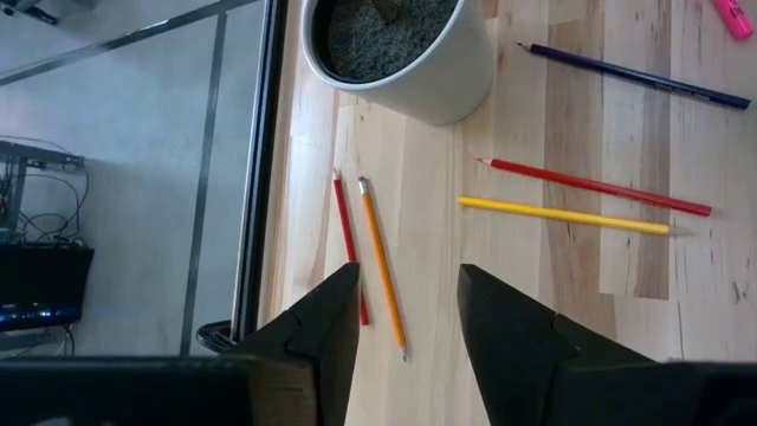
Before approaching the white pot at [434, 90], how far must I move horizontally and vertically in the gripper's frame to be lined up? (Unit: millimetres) The gripper should go 29mm to the right and 46mm up.
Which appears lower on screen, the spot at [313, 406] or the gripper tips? In the camera image, the spot at [313, 406] appears lower than the gripper tips.
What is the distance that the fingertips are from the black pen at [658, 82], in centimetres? About 29.8cm from the black pen at [658, 82].
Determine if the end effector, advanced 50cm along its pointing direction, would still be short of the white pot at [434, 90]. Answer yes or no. No
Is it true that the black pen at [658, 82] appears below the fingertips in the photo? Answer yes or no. No.
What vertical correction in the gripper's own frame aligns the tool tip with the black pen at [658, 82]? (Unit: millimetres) The gripper's vertical error to the black pen at [658, 82], expressed in its own frame, is 53mm up.
